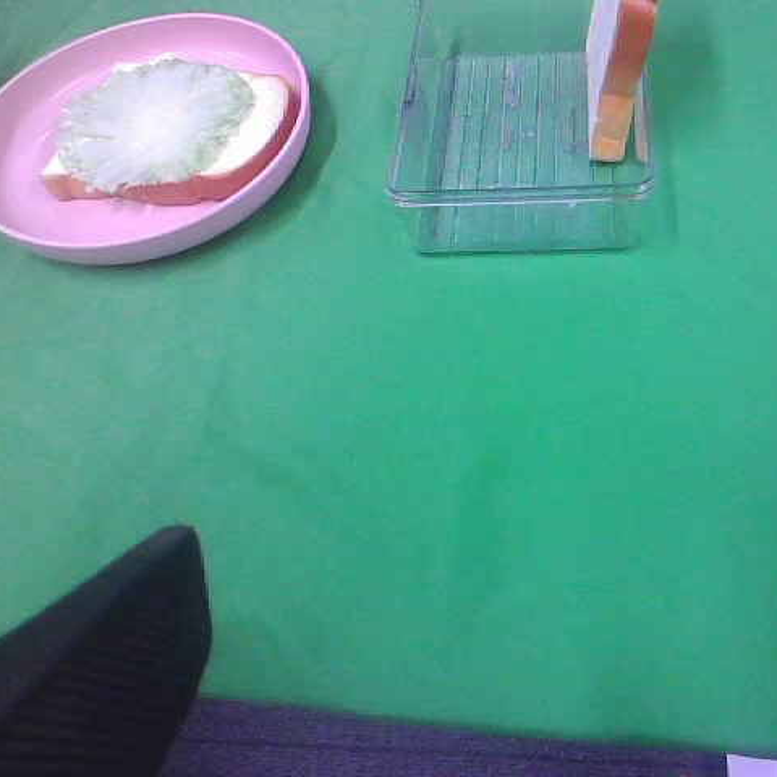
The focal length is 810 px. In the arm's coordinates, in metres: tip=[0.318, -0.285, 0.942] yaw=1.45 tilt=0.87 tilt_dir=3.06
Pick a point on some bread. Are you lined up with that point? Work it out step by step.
Bread: at (620, 33)
Spot straight below the gripper: (499, 713)
Offset right in the picture ≈ 0.064 m
Offset up in the picture ≈ 0.294 m
Picture right, in the arm's axes = (cos(yaw), sin(yaw)) = (cos(1.45), sin(1.45)) = (0.121, 0.993)
Picture up, in the arm's axes = (-sin(yaw), cos(yaw)) = (-0.993, 0.121)
Move = offset right × picture right + offset up × picture up = 0.064 × (0.121, 0.993) + 0.294 × (-0.993, 0.121) = (-0.284, 0.099) m
Goal = tip + move = (0.318, -0.285) + (-0.284, 0.099) = (0.034, -0.186) m
Distance to move = √((-0.284)² + 0.099²) = 0.301 m
Lined up (within 0.02 m)? 0.301 ≥ 0.02, so no
